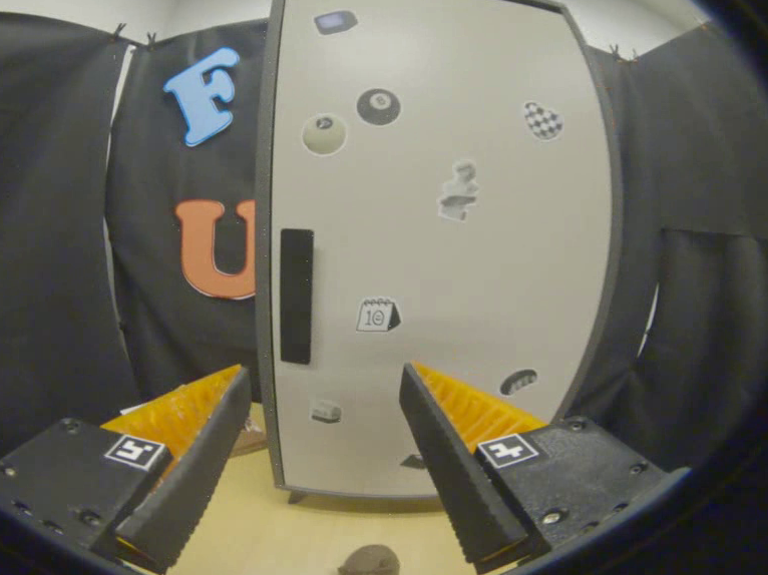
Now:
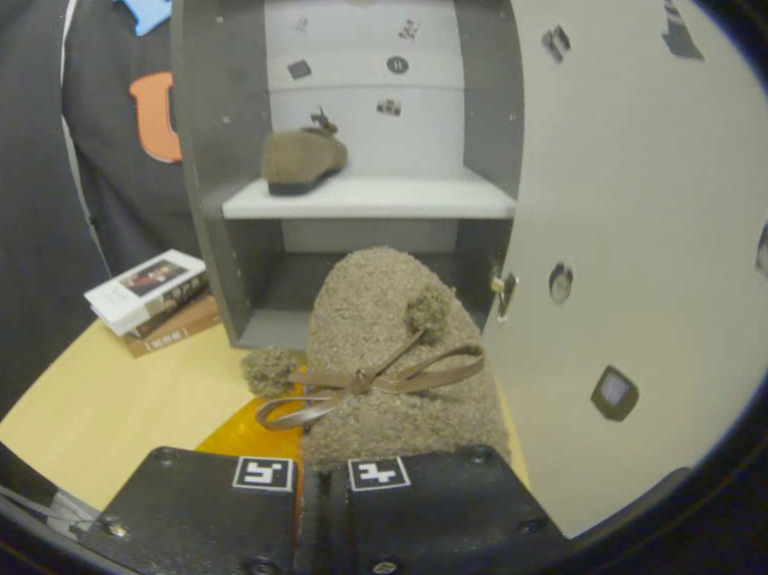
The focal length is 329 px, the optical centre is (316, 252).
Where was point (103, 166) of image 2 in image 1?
[141, 281]
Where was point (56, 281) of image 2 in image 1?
[80, 377]
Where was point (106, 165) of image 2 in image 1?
[144, 281]
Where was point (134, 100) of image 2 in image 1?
[180, 223]
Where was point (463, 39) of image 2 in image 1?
hidden
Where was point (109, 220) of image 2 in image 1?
[140, 332]
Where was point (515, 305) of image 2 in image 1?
hidden
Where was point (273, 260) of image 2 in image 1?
hidden
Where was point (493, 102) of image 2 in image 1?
hidden
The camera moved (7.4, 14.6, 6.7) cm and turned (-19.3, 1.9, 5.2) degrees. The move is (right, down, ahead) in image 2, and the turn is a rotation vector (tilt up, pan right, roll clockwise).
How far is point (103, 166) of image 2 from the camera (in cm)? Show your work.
In image 1: (141, 281)
Lens distortion: too large to triangulate
Depth ≈ 81.3 cm
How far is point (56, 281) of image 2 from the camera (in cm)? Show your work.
In image 1: (80, 377)
Lens distortion: too large to triangulate
Depth ≈ 82.0 cm
